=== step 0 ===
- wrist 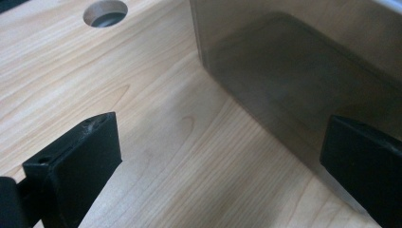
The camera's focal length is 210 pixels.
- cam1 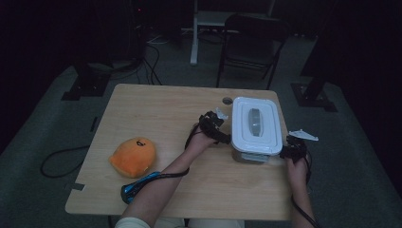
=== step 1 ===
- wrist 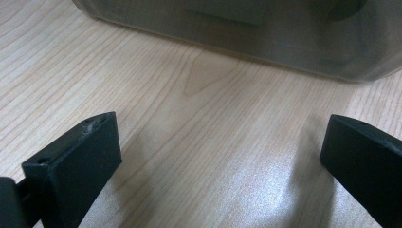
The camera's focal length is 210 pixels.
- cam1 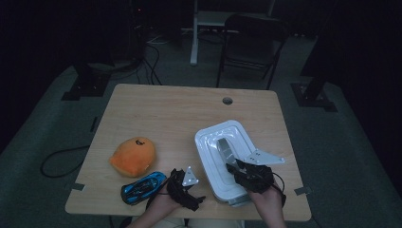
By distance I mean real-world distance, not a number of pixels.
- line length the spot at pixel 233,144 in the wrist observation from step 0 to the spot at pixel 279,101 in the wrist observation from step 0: 2.1 inches
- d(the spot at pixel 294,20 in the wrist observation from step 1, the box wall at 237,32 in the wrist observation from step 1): 1.1 inches
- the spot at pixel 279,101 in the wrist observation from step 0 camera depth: 4.7 inches
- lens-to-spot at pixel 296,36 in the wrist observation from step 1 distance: 3.8 inches
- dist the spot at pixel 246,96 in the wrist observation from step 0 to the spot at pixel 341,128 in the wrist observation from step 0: 3.4 inches
